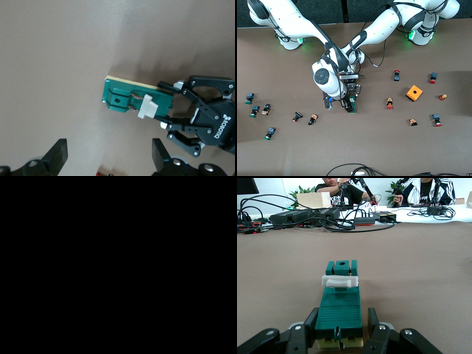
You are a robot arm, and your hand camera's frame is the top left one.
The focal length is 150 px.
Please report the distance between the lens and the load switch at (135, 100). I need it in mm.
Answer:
249
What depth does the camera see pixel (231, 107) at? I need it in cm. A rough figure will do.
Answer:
21
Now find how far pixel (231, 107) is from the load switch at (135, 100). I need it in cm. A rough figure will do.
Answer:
14
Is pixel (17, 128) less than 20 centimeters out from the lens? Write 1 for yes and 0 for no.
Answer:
0
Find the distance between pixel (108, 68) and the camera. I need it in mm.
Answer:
268
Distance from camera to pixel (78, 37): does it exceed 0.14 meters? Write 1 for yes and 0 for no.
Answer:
1
